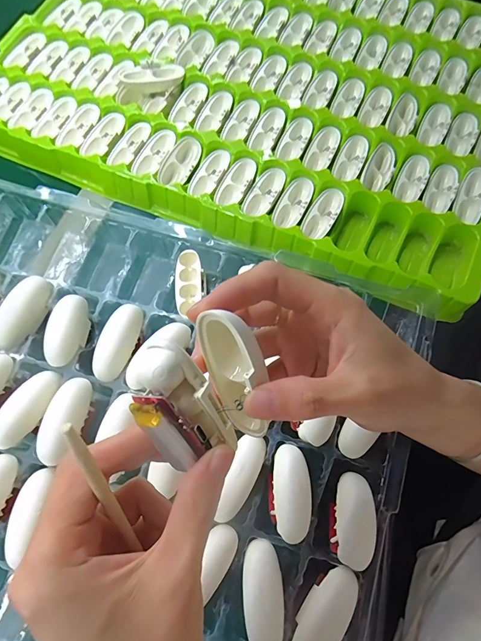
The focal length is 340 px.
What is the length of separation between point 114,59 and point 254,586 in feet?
1.83

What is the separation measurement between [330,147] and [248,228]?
131 mm

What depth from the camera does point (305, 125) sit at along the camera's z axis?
407 millimetres

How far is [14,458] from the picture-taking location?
0.25 metres

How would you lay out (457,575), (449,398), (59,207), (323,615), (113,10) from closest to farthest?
(449,398) → (323,615) → (457,575) → (59,207) → (113,10)

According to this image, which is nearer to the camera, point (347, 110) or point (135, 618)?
point (135, 618)

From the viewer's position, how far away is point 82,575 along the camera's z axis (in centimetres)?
10.0

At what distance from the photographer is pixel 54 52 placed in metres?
0.47

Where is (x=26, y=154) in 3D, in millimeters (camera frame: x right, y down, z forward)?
(-229, -169, 419)

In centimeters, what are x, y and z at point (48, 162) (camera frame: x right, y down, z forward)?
(-20.3, -15.9, 41.3)

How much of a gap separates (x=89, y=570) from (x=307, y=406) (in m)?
0.10

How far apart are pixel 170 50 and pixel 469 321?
0.89 meters

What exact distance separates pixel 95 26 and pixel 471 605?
0.70 metres

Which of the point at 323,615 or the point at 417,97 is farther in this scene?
the point at 417,97

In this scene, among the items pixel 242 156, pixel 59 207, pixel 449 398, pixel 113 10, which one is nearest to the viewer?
pixel 449 398

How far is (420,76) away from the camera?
0.43 meters

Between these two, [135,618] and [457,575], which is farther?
[457,575]

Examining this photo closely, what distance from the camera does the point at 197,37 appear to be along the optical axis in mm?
475

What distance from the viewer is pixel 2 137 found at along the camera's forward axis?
419 millimetres

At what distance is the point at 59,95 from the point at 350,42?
336 mm

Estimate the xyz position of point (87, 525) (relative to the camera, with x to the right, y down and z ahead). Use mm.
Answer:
(-54, 73, 111)

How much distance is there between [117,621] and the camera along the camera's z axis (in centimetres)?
9.7

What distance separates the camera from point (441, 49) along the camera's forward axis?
439 millimetres
